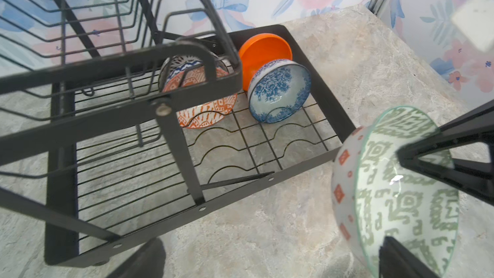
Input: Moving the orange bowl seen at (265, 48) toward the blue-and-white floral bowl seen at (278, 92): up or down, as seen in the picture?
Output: Down.
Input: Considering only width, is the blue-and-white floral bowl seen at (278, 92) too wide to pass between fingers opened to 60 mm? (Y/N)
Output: Y.
